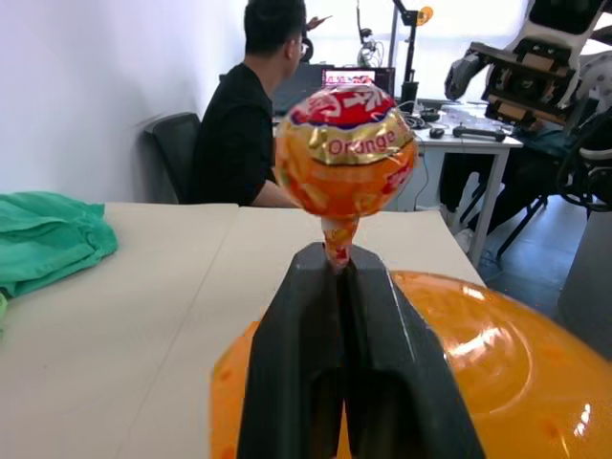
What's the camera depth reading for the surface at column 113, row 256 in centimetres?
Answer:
Around 57.3 cm.
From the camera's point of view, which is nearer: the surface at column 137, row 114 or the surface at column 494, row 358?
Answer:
The surface at column 494, row 358 is nearer the lens.
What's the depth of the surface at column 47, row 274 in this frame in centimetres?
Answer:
Maybe 49.7 cm.
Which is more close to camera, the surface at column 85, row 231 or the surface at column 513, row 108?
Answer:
The surface at column 513, row 108, it seems.
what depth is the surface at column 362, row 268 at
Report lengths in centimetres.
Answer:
Maybe 8.1 cm.
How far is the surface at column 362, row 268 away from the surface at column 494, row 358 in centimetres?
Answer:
It's about 9.5 cm.
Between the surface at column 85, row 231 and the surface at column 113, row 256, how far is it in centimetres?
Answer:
It's about 5.4 cm.
